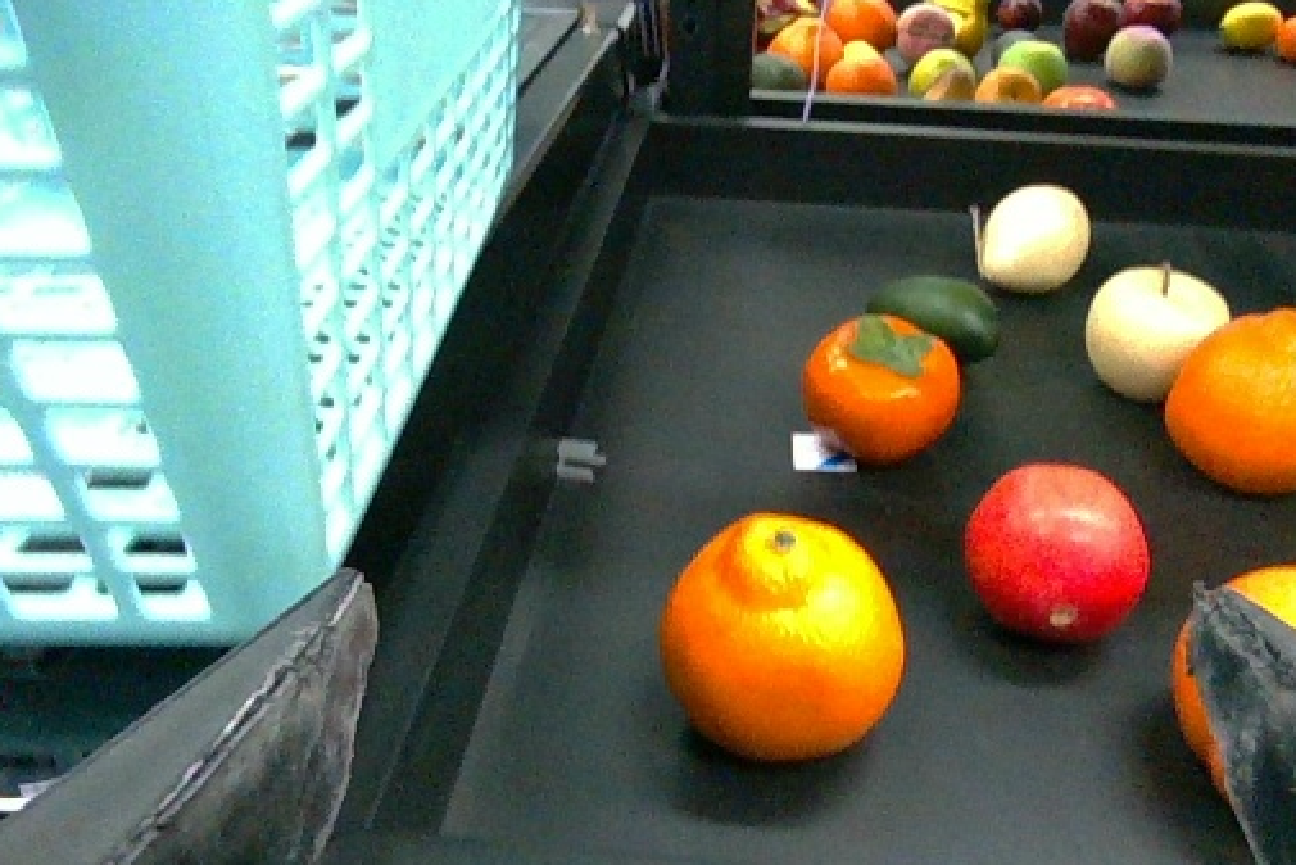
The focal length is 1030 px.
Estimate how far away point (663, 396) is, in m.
0.692
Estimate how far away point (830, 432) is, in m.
0.625
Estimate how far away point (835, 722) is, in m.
0.398
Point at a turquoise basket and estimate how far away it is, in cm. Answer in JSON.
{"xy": [155, 155], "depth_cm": 17.2}
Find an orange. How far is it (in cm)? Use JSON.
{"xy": [784, 635], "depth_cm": 39.4}
